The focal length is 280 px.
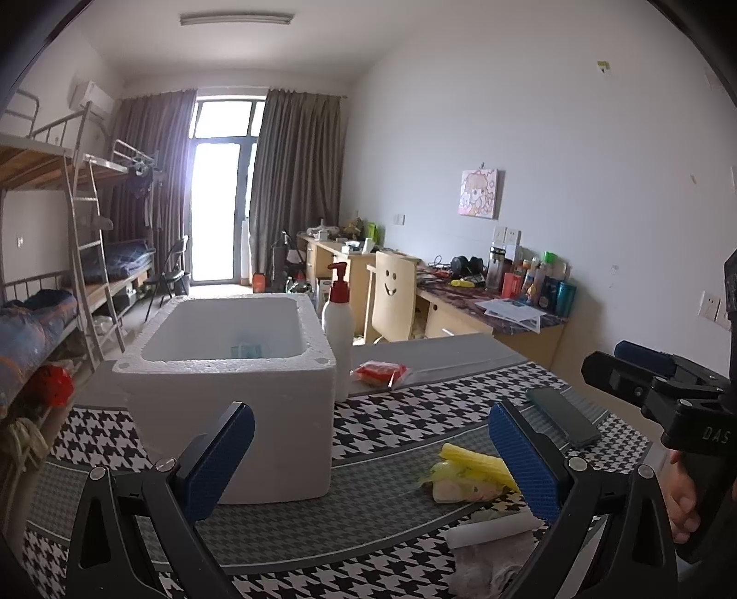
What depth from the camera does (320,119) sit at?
3.06 m

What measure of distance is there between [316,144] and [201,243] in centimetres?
199.0

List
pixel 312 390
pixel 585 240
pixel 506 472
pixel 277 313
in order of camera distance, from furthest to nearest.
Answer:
pixel 585 240 > pixel 277 313 > pixel 506 472 > pixel 312 390

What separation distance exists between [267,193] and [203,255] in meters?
1.17

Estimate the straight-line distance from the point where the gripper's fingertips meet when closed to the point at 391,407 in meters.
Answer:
0.29

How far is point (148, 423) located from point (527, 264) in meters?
1.41

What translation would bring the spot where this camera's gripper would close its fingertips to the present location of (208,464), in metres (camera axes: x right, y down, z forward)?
(-0.048, 0.008, -0.064)

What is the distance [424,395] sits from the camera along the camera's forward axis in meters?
0.44

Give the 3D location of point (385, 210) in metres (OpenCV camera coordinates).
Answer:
(0.142, -1.018, 2.487)

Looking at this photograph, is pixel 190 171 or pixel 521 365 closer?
pixel 521 365

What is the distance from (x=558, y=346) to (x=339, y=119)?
12.341ft

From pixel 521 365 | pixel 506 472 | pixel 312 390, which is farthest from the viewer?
pixel 521 365

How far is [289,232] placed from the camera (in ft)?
11.37

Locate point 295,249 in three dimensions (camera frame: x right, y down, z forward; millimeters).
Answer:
(-844, -811, 3077)

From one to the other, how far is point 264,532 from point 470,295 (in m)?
1.12

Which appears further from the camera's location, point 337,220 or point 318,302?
point 337,220

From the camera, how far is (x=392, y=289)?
4.232 ft

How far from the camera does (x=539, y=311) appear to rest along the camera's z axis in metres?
1.02

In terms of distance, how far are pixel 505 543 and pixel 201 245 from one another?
3959mm

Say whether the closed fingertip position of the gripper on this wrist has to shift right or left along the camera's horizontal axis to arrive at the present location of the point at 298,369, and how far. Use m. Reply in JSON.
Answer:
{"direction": "left", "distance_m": 0.047}

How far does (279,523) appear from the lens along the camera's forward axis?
0.21 metres

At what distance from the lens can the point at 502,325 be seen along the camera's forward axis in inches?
32.39

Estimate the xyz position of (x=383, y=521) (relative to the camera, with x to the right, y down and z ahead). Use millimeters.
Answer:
(13, 194, 225)

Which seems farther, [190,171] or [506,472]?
[190,171]

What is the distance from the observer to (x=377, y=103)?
95.48 inches

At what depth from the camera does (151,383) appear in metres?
0.15

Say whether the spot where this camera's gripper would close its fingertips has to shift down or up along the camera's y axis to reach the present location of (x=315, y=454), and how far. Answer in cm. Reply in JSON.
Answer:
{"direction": "down", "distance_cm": 7.6}
